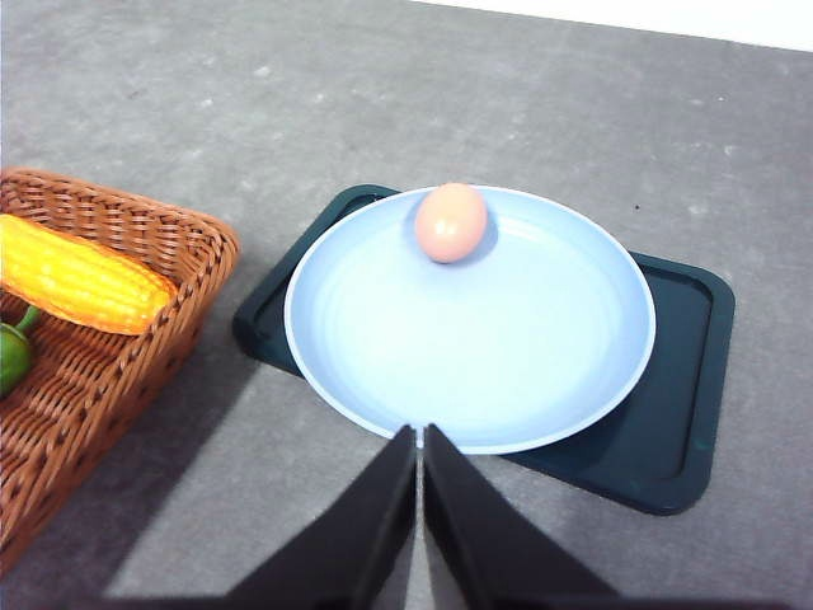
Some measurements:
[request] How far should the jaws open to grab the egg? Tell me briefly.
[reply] The span of the egg from edge to edge is 1.7 in.
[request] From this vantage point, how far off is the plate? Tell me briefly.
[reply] Measured from the camera, the plate is 12.7 in away.
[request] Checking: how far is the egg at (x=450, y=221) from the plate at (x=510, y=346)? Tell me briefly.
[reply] The distance from the egg at (x=450, y=221) to the plate at (x=510, y=346) is 3.2 in.
